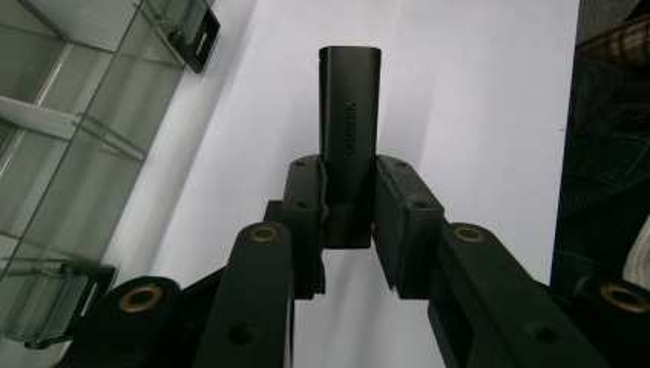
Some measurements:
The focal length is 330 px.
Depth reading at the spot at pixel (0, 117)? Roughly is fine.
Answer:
Measured from the camera, the spot at pixel (0, 117) is 142 mm away.
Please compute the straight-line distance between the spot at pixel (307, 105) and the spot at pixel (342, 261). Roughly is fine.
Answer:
Straight-line distance, the spot at pixel (307, 105) to the spot at pixel (342, 261): 72 mm.
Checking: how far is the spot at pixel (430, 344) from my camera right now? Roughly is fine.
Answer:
In this image, the depth of the spot at pixel (430, 344) is roughly 127 mm.
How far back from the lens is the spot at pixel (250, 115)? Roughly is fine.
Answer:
The spot at pixel (250, 115) has a depth from the camera of 153 mm.
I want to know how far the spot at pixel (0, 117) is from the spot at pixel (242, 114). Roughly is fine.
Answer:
Measured point to point, the spot at pixel (0, 117) and the spot at pixel (242, 114) are 102 mm apart.
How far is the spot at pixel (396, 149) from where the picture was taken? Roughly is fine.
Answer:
The distance between the lens and the spot at pixel (396, 149) is 147 mm.
